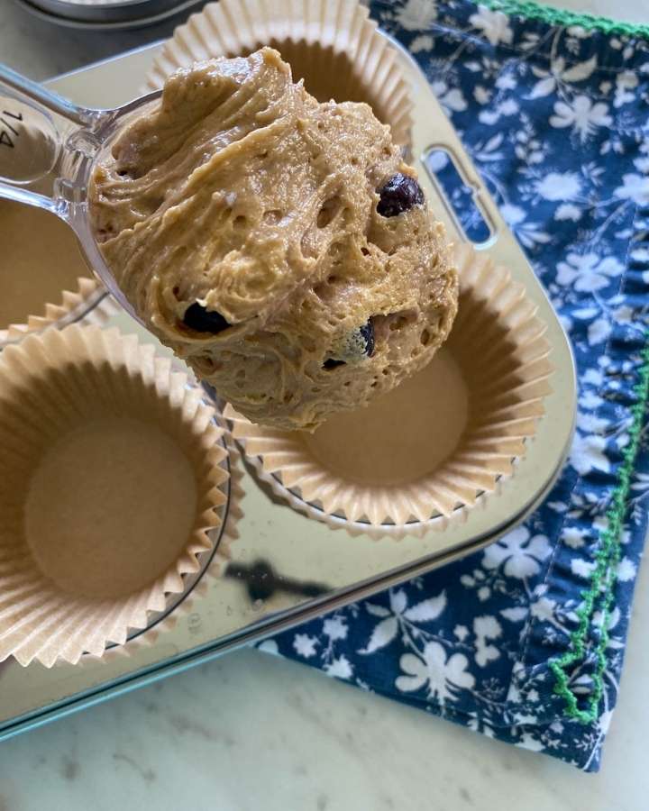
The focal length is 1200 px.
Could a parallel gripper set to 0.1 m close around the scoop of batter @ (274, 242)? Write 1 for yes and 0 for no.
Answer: 1
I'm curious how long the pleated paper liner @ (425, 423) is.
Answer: 0.070 m
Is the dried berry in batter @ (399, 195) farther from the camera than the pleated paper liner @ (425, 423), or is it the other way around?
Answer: The pleated paper liner
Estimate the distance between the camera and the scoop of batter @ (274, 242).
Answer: 0.203 m
